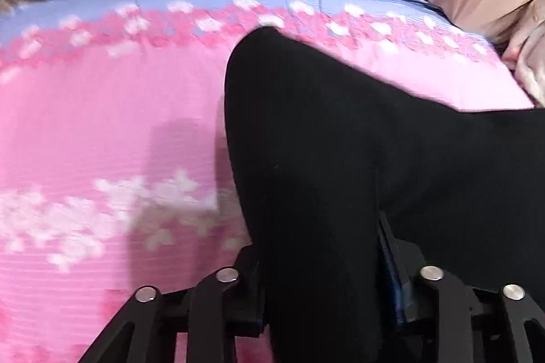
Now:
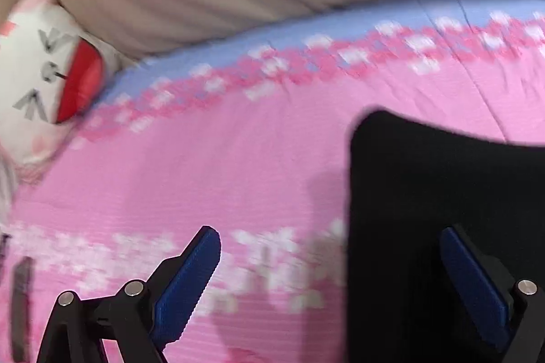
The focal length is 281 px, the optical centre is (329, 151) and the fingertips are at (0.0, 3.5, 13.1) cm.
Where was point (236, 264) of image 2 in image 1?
[98, 210]
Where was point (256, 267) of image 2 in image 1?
[115, 212]
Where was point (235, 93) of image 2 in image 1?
[97, 48]
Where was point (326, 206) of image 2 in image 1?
[170, 158]
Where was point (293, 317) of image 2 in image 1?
[149, 254]
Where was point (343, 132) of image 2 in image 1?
[190, 94]
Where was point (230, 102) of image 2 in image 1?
[92, 57]
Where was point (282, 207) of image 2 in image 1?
[133, 158]
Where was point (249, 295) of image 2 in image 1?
[112, 238]
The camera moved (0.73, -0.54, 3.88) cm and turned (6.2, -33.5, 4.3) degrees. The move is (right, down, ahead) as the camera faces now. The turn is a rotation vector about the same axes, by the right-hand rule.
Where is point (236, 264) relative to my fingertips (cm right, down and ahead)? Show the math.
Match in image 1: (98, 210)
Lens distortion: too large to triangulate
Depth by eye ~ 17.6 cm
Right of the camera ~ -6.5 cm
Down from the camera ~ 7.9 cm
From the fingertips = (right, down, depth) - fingertips = (-6.5, 7.9, 17.6) - (0.0, 3.5, 13.1) = (-6.5, 4.4, 4.5) cm
Is that point where the fingertips would close? no
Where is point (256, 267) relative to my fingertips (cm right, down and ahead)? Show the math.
Match in image 1: (115, 212)
Lens distortion: too large to triangulate
Depth by eye ~ 17.3 cm
Right of the camera ~ -4.9 cm
Down from the camera ~ 7.9 cm
From the fingertips = (right, down, depth) - fingertips = (-4.9, 7.9, 17.3) - (0.0, 3.5, 13.1) = (-4.9, 4.4, 4.2) cm
Is that point where the fingertips would close? no
